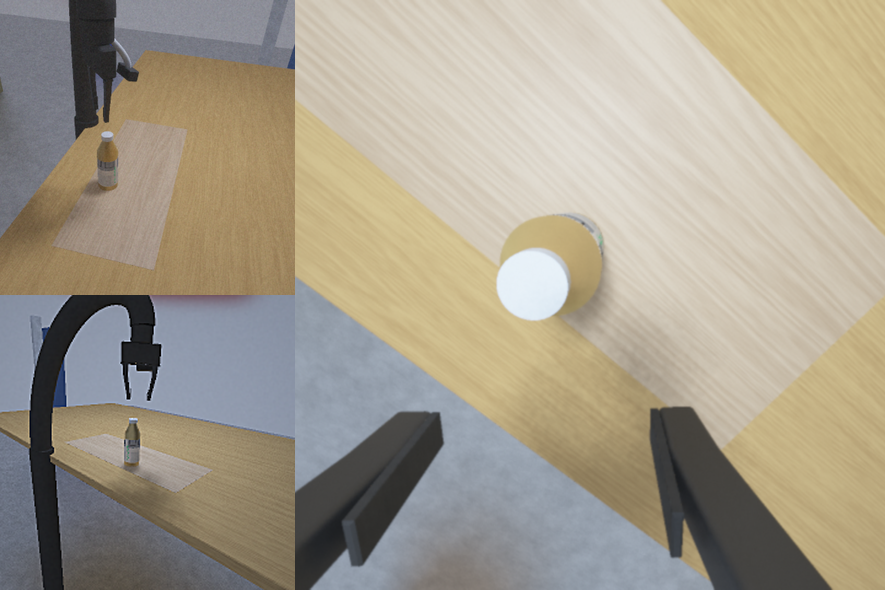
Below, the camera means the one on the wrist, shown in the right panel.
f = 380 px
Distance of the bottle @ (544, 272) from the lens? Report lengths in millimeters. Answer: 164 mm
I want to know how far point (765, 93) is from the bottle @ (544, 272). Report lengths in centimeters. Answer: 25.3 cm
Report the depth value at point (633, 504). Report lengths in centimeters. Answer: 38.5 cm
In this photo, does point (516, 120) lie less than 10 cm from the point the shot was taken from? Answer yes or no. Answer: no
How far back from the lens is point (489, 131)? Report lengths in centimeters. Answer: 31.2 cm
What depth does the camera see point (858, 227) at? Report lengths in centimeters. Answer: 31.1 cm
